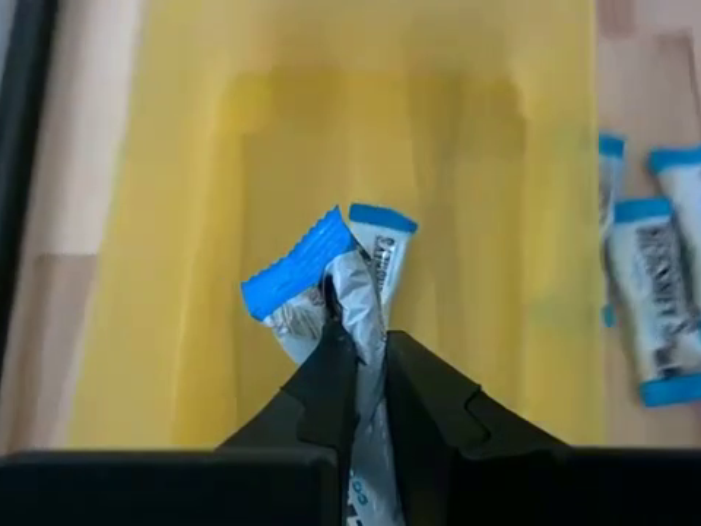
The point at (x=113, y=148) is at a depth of 10.4 inches.
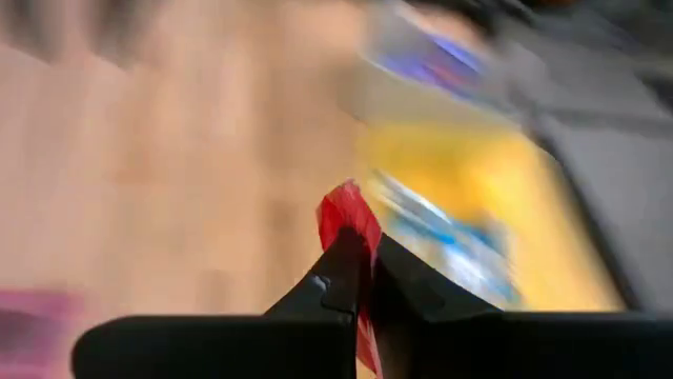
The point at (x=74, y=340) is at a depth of 9.0 inches.
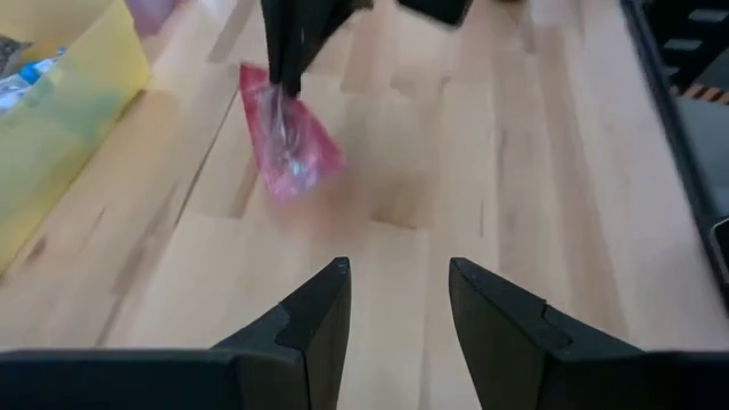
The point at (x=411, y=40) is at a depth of 14.1 inches.
